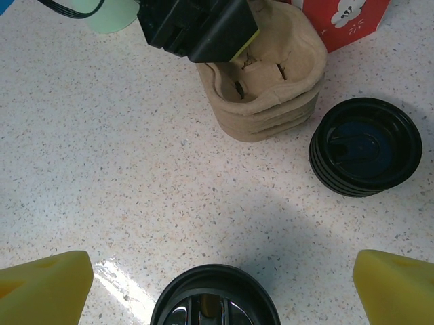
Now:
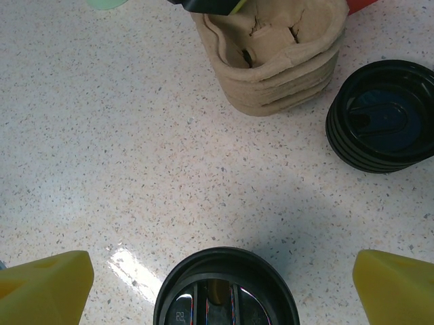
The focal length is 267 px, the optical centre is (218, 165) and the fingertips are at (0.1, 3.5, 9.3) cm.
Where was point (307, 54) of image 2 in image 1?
[292, 93]
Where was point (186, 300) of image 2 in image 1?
[181, 313]
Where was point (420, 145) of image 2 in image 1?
[390, 174]
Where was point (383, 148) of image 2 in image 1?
[359, 175]
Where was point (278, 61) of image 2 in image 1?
[267, 98]
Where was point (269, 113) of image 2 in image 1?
[257, 139]
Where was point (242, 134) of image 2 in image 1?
[232, 157]
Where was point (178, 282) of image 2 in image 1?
[174, 297]
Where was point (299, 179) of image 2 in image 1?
[284, 200]
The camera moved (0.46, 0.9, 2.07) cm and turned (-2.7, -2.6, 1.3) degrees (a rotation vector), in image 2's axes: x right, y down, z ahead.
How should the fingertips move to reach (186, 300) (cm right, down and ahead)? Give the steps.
Match in image 1: (181, 313)
Lens distortion: small
Corrected for the turn = (181, 313) rotated by (2.7, 2.6, -1.3) degrees = (197, 297)
Disparity in x = 197 − 186 = 11 px
Pixels from centre = 197 − 218 = -21 px
Depth = (focal length × move right − pixels from centre × move ahead) / disparity = (267 × 0.46 − (-21) × 2.07) / 11 = (122.82 − (-43.47)) / 11 = 166.29 / 11 = 15.1 cm
Right of the camera = (x − centre x) × depth / focal length = (186 − 218) × 15.1 / 267 = -1.8 cm
Down from the camera = (y − centre y) × depth / focal length = (300 − 165) × 15.1 / 267 = 7.6 cm
From the fingertips = (right, down, depth) − fingertips = (-1.8, 7.6, 15.1) − (0.1, 3.5, 9.3) = (-1.9, 4.1, 5.8) cm
Between the fingers? no
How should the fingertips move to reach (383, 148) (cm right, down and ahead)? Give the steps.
Match in image 1: (359, 175)
Lens distortion: small
Corrected for the turn = (359, 175) rotated by (2.7, 2.6, -1.3) degrees = (375, 159)
Disparity in y = 159 − 148 = 11 px
Pixels from centre = 159 − 165 = -6 px
Depth = (focal length × move down − pixels from centre × move ahead) / disparity = (267 × 0.9 − (-6) × 2.07) / 11 = (240.3 − (-12.42)) / 11 = 252.72 / 11 = 23.0 cm
Right of the camera ≈ 14.5 cm
Down from the camera ≈ -1.4 cm
From the fingertips = (right, down, depth) − fingertips = (14.5, -1.4, 23.0) − (0.1, 3.5, 9.3) = (14.4, -4.9, 13.7) cm
Between the fingers? no
